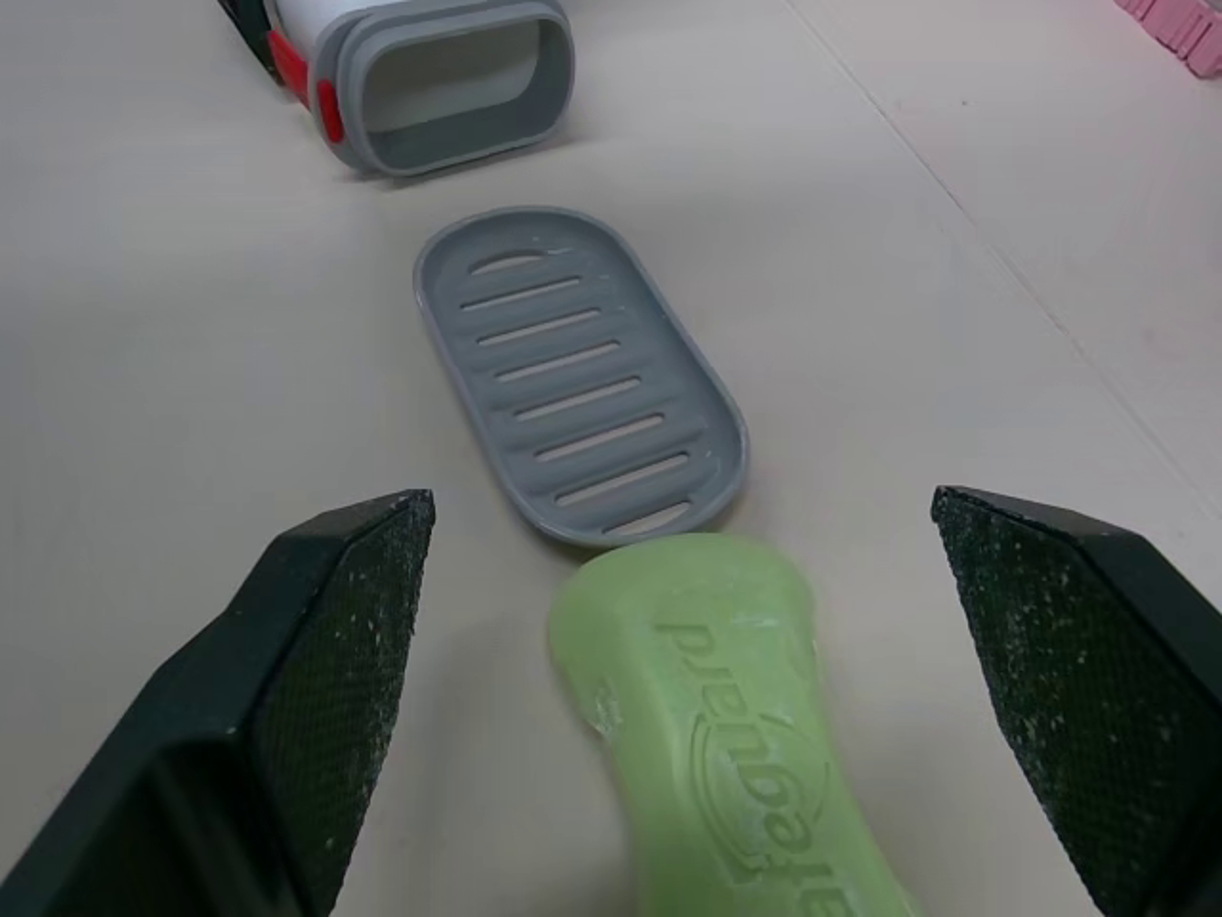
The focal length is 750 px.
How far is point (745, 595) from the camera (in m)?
0.128
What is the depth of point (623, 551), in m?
0.136
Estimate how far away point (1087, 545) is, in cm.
7.3
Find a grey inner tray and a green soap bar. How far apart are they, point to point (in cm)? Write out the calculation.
Grey inner tray: at (613, 434), depth ≈ 17.0 cm
Green soap bar: at (684, 631), depth ≈ 12.2 cm
Difference in the image plane ≈ 3.6 cm
Depth difference = 17.0 − 12.2 = 4.8 cm
Straight-line distance = √(difference in the image plane² + depth difference²) = √(3.6² + 4.8²) = 6.0 cm
